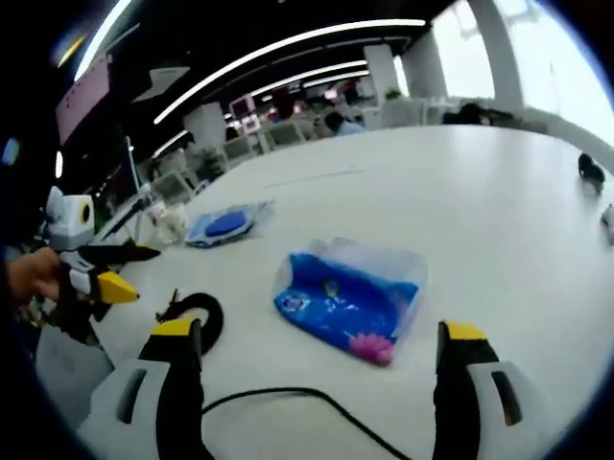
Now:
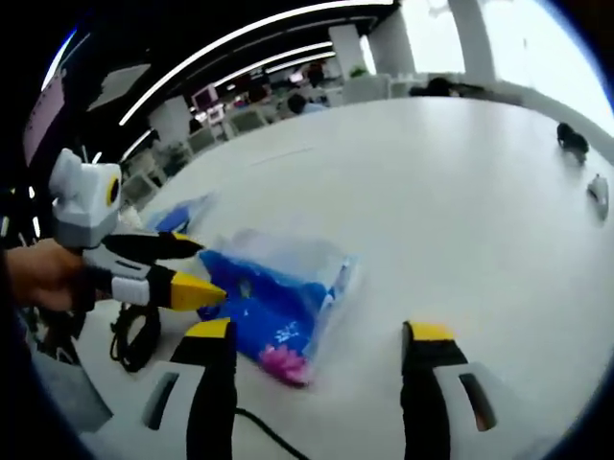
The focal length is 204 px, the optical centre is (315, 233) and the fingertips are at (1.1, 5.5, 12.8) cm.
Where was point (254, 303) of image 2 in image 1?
[340, 300]
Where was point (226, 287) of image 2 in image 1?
[311, 287]
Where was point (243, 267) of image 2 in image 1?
[337, 270]
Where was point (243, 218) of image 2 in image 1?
[303, 227]
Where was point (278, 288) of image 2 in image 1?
[369, 287]
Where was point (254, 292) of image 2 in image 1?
[341, 291]
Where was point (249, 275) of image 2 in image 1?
[341, 276]
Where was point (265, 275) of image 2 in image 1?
[358, 276]
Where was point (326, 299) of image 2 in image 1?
[415, 295]
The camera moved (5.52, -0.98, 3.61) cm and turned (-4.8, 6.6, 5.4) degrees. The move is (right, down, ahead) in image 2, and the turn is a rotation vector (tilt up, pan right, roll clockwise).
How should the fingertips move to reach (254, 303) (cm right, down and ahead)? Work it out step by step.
Same point in image 1: (340, 300)
Lens distortion: too large to triangulate
Estimated depth ≈ 15.0 cm
Right of the camera ≈ -4.9 cm
Down from the camera ≈ 5.6 cm
Offset = (right, down, depth) - fingertips = (-4.9, 5.6, 15.0) - (1.1, 5.5, 12.8) = (-6.0, 0.1, 2.2) cm
Between the fingers? no
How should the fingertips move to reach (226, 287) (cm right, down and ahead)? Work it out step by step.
Same point in image 1: (311, 287)
Lens distortion: too large to triangulate
Estimated depth ≈ 16.7 cm
Right of the camera ≈ -8.0 cm
Down from the camera ≈ 4.9 cm
Offset = (right, down, depth) - fingertips = (-8.0, 4.9, 16.7) - (1.1, 5.5, 12.8) = (-9.1, -0.6, 3.9) cm
Between the fingers? no
